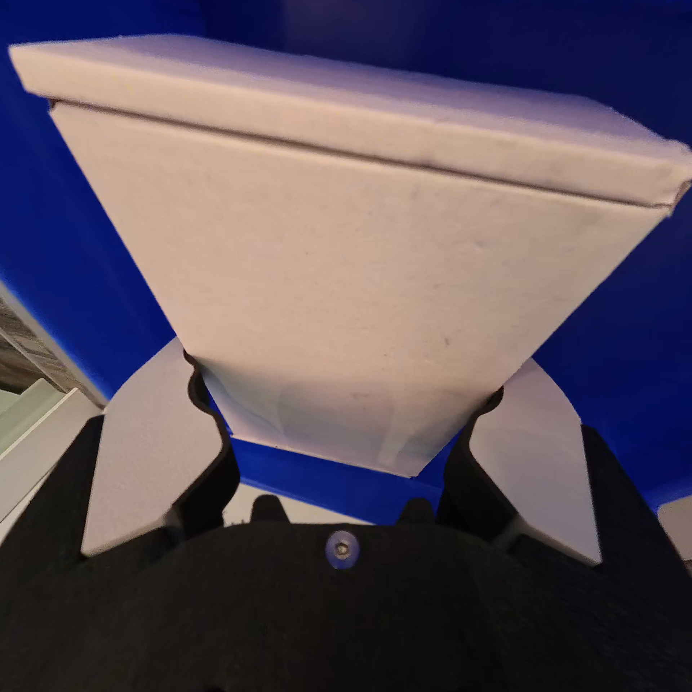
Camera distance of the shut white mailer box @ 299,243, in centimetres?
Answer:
6.0 cm, roughly.
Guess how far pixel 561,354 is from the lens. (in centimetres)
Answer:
17.3 cm or so.
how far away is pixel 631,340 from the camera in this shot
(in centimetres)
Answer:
15.7 cm.
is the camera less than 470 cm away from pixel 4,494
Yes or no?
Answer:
Yes.
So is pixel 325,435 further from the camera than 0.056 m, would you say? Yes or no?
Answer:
Yes.
